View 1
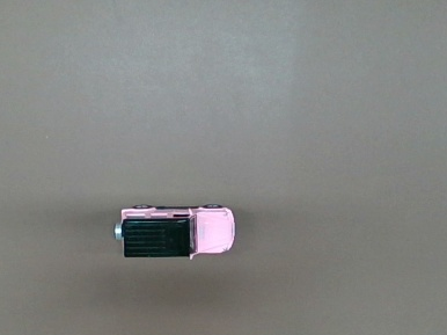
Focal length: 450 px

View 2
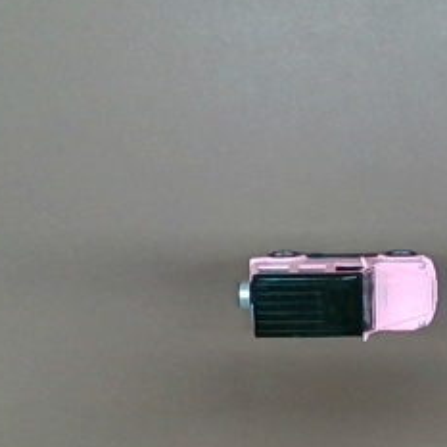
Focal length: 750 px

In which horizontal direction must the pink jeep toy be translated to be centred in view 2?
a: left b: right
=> a
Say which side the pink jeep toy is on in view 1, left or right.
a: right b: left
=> b
